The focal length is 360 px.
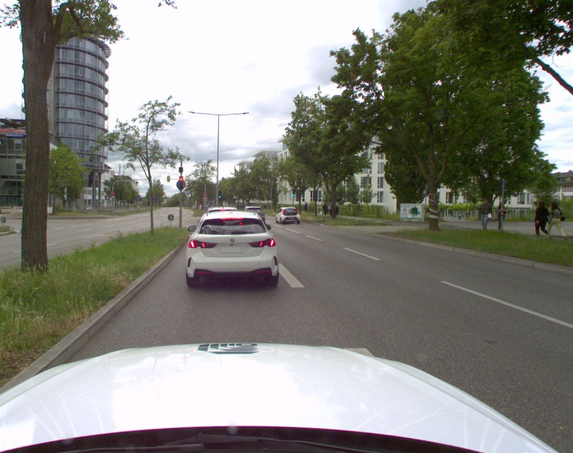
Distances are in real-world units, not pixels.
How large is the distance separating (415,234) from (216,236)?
12.2 meters

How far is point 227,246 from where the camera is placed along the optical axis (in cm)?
655

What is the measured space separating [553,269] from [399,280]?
398 cm

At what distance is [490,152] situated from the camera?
106 feet

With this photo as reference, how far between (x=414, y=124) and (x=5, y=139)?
66.9 meters

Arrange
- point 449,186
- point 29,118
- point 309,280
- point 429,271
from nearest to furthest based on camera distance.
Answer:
1. point 29,118
2. point 309,280
3. point 429,271
4. point 449,186

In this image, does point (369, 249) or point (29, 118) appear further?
point (369, 249)

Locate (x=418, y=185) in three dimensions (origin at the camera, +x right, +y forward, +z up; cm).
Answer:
(1084, 3359, 355)

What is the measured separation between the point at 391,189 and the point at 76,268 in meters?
32.1

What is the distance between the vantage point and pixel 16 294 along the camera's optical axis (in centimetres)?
448

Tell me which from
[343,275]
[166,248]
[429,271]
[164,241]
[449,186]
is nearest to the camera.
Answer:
[343,275]

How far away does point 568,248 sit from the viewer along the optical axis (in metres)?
11.5

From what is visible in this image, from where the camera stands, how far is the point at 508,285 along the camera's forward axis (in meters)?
7.69

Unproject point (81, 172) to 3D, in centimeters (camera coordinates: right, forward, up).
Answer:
(-3028, 4878, 774)

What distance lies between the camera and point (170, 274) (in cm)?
811

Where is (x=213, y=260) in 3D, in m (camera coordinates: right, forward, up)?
(-1.35, 6.45, -0.61)

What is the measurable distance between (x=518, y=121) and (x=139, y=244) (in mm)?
31083

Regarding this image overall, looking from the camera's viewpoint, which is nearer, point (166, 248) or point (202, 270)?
point (202, 270)

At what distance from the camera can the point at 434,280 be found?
8.03 meters

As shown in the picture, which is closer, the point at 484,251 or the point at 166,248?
the point at 166,248

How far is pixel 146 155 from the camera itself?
14.8 meters

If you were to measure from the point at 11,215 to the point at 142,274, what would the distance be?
5252 centimetres

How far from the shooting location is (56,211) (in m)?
50.7
